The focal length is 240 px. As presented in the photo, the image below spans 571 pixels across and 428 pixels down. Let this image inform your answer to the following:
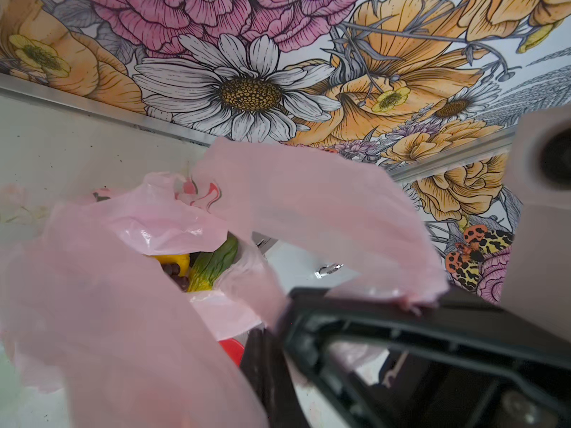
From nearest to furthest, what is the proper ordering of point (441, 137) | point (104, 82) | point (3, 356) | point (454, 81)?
1. point (3, 356)
2. point (104, 82)
3. point (454, 81)
4. point (441, 137)

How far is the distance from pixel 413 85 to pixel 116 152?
508mm

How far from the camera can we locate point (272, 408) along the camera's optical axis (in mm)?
63

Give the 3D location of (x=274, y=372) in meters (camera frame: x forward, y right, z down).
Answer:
(0.071, -0.003, 0.043)

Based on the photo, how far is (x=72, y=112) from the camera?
33.7cm

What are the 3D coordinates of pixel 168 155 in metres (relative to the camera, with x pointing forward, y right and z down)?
(0.416, -0.212, -0.100)

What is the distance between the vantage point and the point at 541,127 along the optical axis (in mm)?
107

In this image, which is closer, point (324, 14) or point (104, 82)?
point (324, 14)

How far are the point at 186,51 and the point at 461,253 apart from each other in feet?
2.504

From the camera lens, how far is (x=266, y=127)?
1.601ft

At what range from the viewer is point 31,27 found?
0.817ft

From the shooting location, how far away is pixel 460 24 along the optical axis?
0.331 meters

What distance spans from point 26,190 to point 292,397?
0.415m

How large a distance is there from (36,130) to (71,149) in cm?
4.5

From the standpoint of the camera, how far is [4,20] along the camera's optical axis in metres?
0.237

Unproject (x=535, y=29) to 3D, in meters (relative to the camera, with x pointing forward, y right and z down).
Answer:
(0.355, 0.341, -0.238)

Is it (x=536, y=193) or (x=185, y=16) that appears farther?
(x=185, y=16)

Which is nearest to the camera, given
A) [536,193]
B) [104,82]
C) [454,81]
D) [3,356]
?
[536,193]

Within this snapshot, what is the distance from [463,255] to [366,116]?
17.84 inches

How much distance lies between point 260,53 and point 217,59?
0.061 m

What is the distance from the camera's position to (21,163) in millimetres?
288

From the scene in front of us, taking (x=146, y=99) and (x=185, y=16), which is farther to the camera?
(x=146, y=99)

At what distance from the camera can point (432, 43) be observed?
0.352 m
